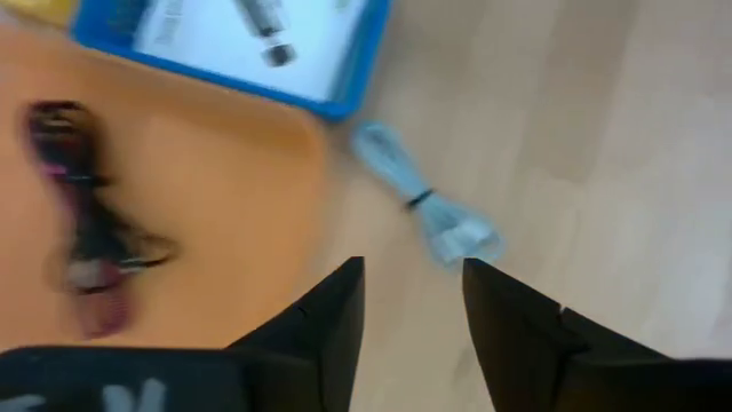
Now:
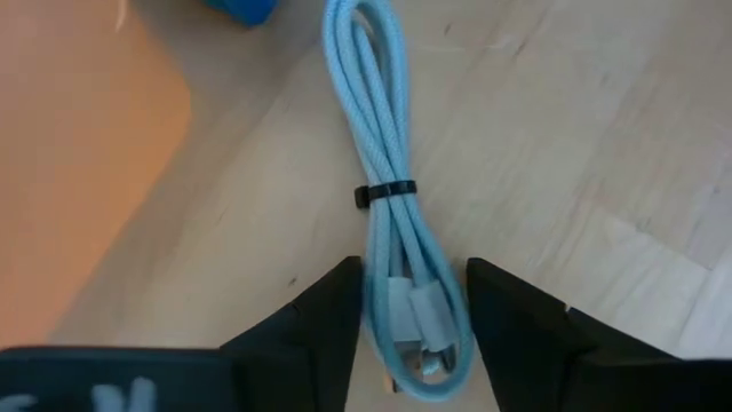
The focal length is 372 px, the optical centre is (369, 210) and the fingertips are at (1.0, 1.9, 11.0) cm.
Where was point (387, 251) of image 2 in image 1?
[433, 223]
